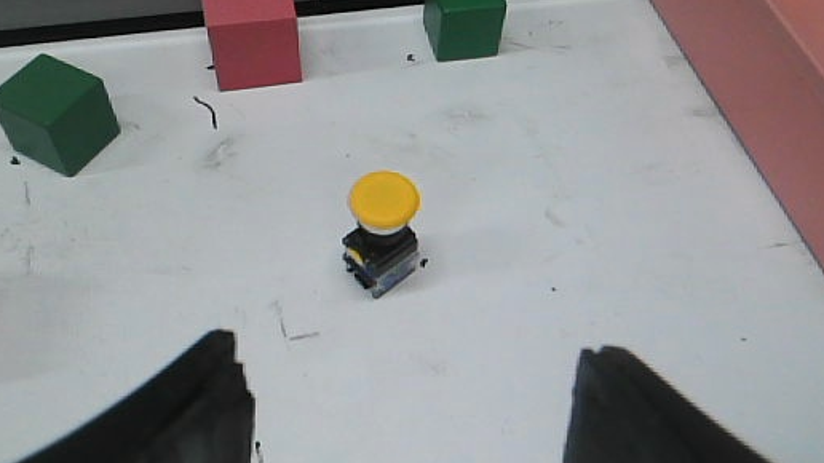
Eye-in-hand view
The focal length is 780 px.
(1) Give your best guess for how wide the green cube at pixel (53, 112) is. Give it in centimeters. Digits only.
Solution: 7.3
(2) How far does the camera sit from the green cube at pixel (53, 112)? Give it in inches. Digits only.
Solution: 18.4
